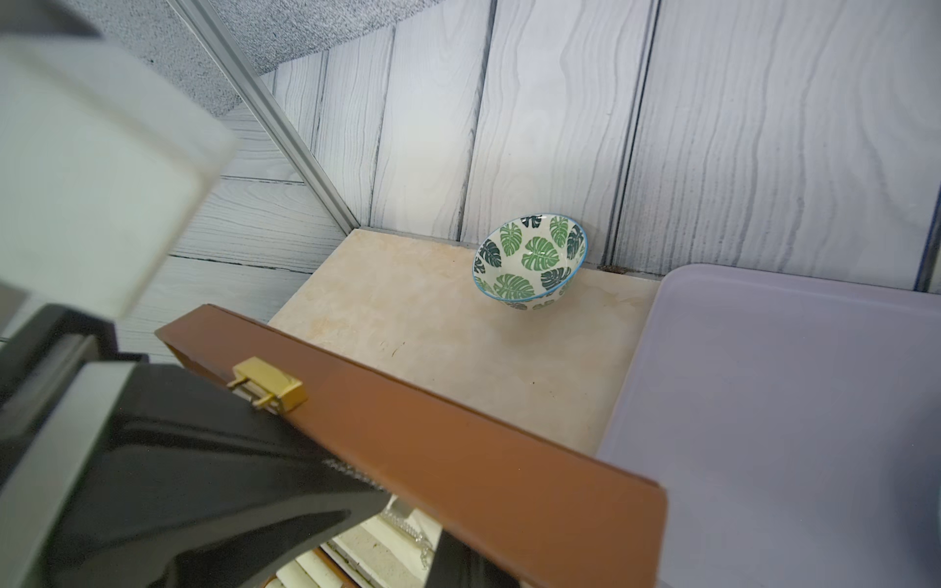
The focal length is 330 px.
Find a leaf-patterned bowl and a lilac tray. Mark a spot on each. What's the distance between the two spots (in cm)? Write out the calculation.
Leaf-patterned bowl: pixel (531, 256), depth ≈ 39.8 cm
Lilac tray: pixel (779, 405), depth ≈ 24.5 cm
Difference across the image ≈ 20.1 cm
Depth difference = 39.8 - 24.5 = 15.3 cm
Distance = √(difference across the image² + depth difference²) = √(20.1² + 15.3²) = 25.3 cm
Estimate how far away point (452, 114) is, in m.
0.366
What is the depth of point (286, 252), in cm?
57.1
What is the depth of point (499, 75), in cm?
31.3
